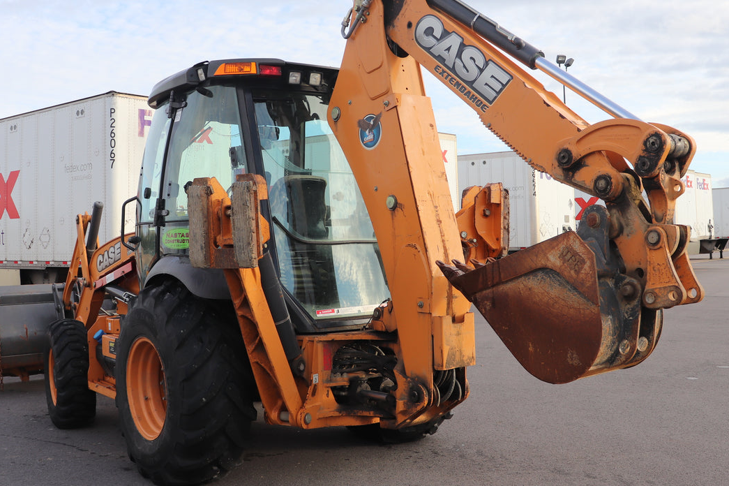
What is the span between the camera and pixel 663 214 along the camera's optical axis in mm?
3312

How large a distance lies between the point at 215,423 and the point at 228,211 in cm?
123

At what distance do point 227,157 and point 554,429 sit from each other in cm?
330

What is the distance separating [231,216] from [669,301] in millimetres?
2345

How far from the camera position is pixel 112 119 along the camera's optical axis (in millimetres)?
12423

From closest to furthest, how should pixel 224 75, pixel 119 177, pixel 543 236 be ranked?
pixel 224 75 < pixel 119 177 < pixel 543 236

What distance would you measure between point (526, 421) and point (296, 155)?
3.02 m

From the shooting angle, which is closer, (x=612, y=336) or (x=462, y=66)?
(x=612, y=336)

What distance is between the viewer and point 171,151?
545cm

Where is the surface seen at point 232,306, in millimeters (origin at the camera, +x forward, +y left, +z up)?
(4863, 832, -402)

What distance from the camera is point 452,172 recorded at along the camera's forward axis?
17480 mm

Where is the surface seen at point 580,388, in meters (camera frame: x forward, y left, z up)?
(7.63, -2.18, -1.46)

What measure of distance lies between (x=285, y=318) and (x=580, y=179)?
1881 mm

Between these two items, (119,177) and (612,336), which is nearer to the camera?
(612,336)

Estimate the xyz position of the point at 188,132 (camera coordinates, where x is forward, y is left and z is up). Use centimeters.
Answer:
(528, 121, 76)

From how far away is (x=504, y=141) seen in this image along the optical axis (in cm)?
393

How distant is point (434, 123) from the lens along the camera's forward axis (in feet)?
14.9

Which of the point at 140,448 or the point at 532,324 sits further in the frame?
the point at 140,448

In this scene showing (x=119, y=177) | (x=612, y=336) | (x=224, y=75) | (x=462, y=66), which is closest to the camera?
(x=612, y=336)

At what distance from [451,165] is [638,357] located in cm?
1413

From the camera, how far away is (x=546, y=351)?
362 centimetres

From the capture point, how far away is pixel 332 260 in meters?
4.83

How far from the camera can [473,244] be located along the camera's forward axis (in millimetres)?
5533
